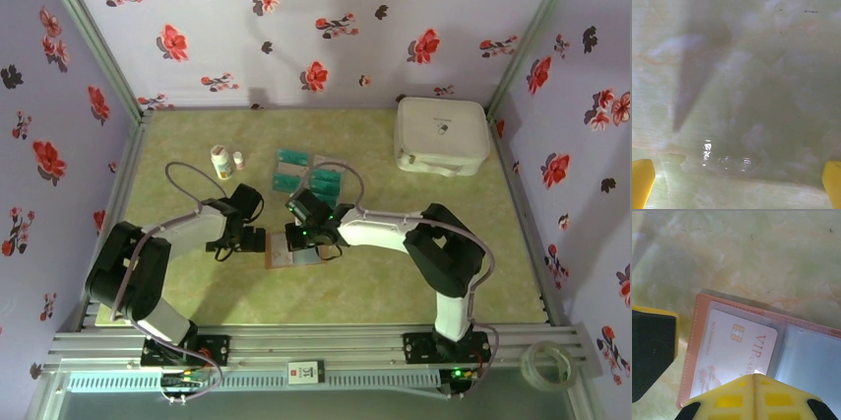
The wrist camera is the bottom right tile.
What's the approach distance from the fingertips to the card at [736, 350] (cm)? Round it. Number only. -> 4
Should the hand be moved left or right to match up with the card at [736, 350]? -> left
